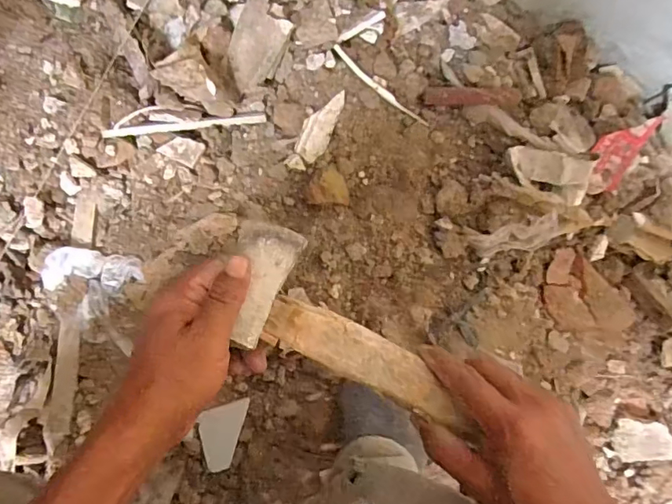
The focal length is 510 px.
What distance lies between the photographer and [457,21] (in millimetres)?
582

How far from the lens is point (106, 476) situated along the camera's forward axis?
0.927 ft

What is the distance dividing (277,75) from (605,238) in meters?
0.42

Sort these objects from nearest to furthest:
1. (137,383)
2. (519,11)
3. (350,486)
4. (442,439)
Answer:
(137,383)
(442,439)
(350,486)
(519,11)

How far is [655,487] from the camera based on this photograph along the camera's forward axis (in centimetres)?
57.9

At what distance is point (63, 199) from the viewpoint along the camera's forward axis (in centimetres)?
53.5

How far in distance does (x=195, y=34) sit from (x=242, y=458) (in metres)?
0.45

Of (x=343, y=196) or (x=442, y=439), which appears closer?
(x=442, y=439)

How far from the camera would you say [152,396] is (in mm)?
302

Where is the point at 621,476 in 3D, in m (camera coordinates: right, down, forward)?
(0.327, 0.258, 0.584)

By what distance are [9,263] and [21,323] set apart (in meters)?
0.06

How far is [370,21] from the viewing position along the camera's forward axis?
0.56 m

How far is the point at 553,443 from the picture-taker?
315 mm

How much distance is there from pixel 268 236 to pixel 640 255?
0.50 m

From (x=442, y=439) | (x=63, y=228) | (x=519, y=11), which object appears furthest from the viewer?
(x=519, y=11)

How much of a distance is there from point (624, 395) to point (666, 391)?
50 millimetres

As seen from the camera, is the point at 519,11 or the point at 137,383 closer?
the point at 137,383

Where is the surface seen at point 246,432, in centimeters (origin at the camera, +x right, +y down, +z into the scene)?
(-9.7, 19.7, 55.6)

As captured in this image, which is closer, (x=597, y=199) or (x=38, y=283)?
(x=38, y=283)

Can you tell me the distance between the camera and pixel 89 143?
0.52 meters

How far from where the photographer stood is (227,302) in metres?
0.33

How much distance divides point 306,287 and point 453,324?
16.7cm

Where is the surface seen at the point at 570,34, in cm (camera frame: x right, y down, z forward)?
(26.2, -24.3, 56.9)
